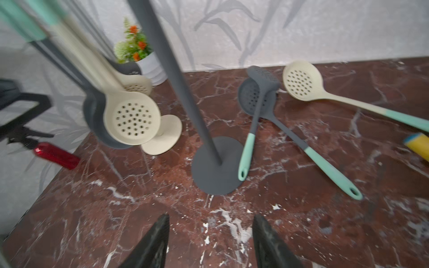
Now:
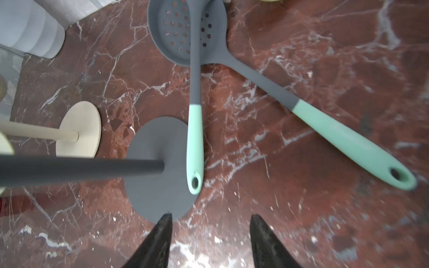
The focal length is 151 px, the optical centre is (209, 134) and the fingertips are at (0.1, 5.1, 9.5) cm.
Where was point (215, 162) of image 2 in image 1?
[255, 168]
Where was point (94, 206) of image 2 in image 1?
[162, 177]
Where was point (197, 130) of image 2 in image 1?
[250, 146]
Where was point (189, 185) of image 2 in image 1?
[239, 174]
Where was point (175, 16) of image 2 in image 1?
[249, 91]
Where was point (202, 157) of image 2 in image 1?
[249, 162]
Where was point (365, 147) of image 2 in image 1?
[339, 175]
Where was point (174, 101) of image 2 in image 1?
[235, 130]
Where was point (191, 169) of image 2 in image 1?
[242, 165]
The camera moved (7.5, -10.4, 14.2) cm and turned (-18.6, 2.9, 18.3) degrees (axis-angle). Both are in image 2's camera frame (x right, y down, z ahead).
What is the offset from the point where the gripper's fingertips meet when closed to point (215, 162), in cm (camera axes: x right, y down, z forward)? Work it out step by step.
Same point in image 1: (255, 168)
Lens distortion: small
Without the rotation = (255, 168) rotated by (18.6, -2.9, -18.3) degrees = (247, 104)
Disparity in y = 104 - 162 = -58 px
Pixels from centre = 104 - 134 = -30 px
Depth = (focal length × move down - pixels from centre × move ahead) / disparity = (151 × (-10.4) - (-30) × 14.2) / (-58) = (-1570.4 - (-426)) / (-58) = -1144.4 / (-58) = 19.7 cm
Right of the camera ≈ 0.8 cm
Down from the camera ≈ 3.4 cm
From the fingertips = (right, down, depth) - fingertips = (0.8, 3.4, 19.7) - (0.1, 5.1, 9.5) = (0.7, -1.7, 10.2) cm
Between the fingers? no
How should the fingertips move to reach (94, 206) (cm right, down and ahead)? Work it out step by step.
Same point in image 1: (162, 177)
Lens distortion: small
Without the rotation = (162, 177) rotated by (18.6, -2.9, -18.3) degrees = (164, 141)
Disparity in x = 164 - 94 = 70 px
Pixels from centre = 164 - 209 = -45 px
Depth = (focal length × move right - pixels from centre × move ahead) / disparity = (151 × 7.5 - (-45) × 14.2) / 70 = (1132.5 - (-639)) / 70 = 1771.5 / 70 = 25.3 cm
Right of the camera ≈ -19.2 cm
Down from the camera ≈ 11.2 cm
From the fingertips = (right, down, depth) - fingertips = (-19.2, 11.2, 25.3) - (0.1, 5.1, 9.5) = (-19.3, 6.1, 15.8) cm
Between the fingers? no
